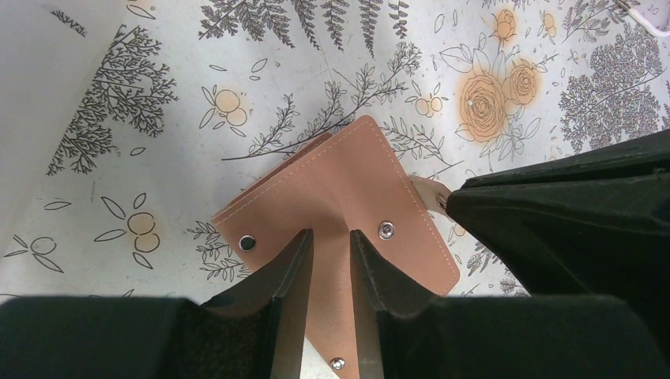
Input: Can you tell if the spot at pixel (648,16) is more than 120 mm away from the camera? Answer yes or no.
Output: yes
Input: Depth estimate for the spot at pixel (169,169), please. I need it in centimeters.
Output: 13.7 cm
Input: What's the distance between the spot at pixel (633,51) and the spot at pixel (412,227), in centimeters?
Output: 27.3 cm
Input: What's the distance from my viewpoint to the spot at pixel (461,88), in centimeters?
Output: 20.2 cm
